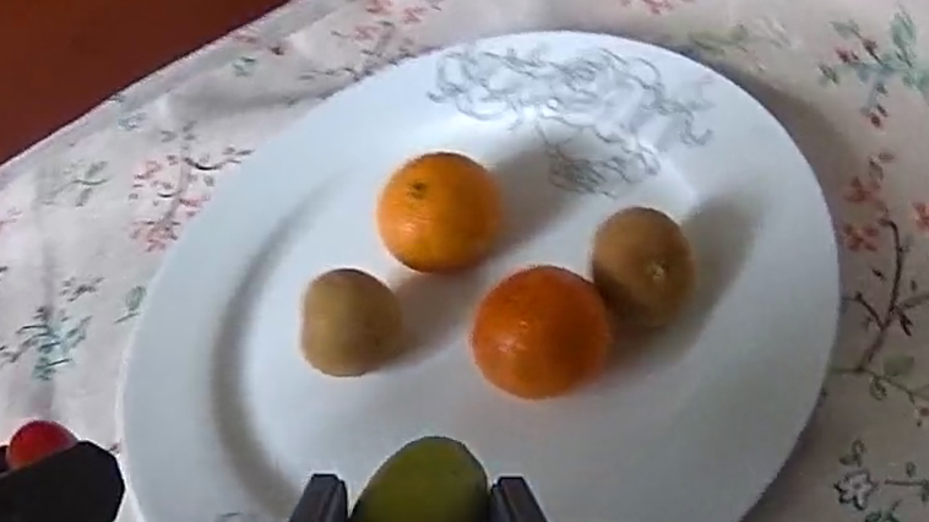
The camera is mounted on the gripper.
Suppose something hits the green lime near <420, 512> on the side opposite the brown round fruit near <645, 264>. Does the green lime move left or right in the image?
right
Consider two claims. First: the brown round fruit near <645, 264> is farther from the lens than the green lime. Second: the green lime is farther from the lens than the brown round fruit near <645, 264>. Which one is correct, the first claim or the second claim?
the first claim
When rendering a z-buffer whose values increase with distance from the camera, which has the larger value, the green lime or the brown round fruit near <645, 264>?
the brown round fruit
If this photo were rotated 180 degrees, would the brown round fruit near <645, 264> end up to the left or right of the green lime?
left
